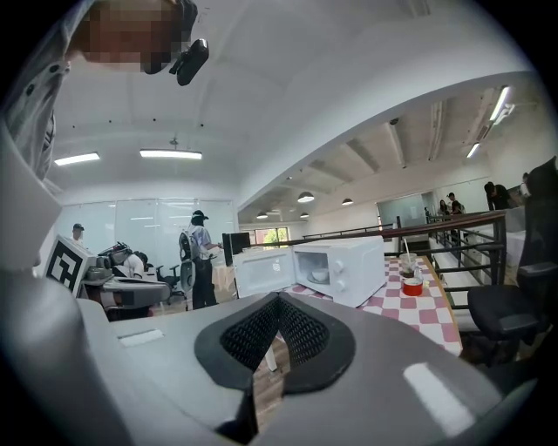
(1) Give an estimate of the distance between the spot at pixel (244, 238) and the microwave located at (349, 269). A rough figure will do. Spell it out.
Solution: two hundred two centimetres
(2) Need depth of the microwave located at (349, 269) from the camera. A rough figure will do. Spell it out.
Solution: forty-one centimetres
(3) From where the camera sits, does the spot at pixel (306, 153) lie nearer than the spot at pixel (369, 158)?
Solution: yes
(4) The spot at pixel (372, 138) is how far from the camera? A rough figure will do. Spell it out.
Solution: three hundred thirteen centimetres
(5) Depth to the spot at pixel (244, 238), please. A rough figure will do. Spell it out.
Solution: two hundred twenty-four centimetres
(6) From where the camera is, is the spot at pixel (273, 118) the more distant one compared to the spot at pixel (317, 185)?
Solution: no
